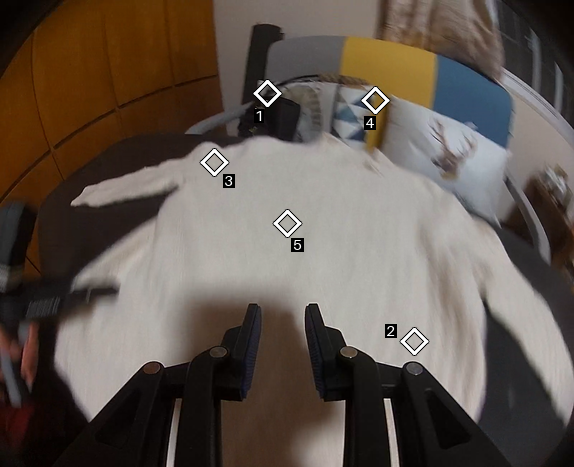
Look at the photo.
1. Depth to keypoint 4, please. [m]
0.641
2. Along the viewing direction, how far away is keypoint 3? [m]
0.342
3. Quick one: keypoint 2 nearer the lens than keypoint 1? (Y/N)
Y
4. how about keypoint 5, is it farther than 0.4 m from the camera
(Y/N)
N
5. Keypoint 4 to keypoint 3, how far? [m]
0.693
